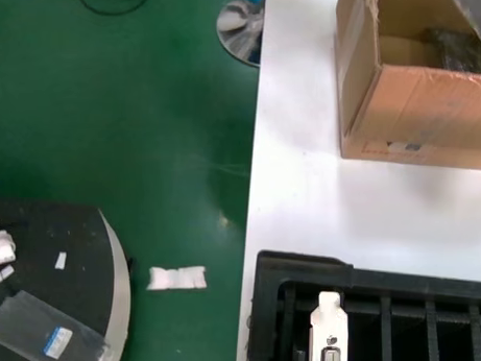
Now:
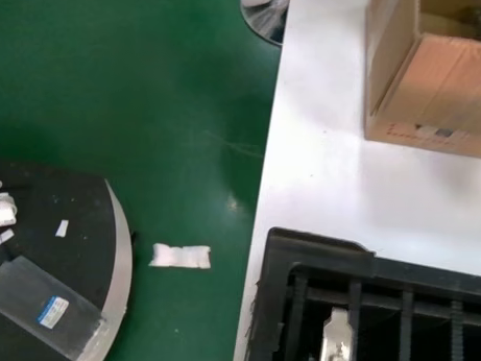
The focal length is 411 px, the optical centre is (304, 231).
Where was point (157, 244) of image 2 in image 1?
[153, 268]
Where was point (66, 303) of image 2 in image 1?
[69, 332]
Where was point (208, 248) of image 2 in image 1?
[203, 268]
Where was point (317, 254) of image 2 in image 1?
[302, 270]
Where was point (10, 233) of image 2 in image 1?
[10, 269]
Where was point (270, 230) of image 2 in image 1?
[259, 252]
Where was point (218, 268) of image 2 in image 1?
[214, 287]
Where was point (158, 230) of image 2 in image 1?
[153, 254]
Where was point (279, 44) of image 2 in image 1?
[256, 65]
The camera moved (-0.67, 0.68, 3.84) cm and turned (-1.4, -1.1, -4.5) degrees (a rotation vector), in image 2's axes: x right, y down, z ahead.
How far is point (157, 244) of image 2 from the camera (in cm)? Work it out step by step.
Match in image 1: (153, 268)
Lens distortion: small
Corrected for the turn = (153, 268) rotated by (1.4, 1.1, 4.5) degrees = (160, 246)
Shift in x = 160 − 157 = 3 px, too small to triangulate
Depth ≈ 108.9 cm
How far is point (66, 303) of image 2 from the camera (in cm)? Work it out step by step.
Match in image 1: (69, 332)
Lens distortion: small
Corrected for the turn = (69, 332) rotated by (1.4, 1.1, 4.5) degrees = (74, 302)
Shift in x = 74 − 66 = 8 px, too small to triangulate
Depth ≈ 77.3 cm
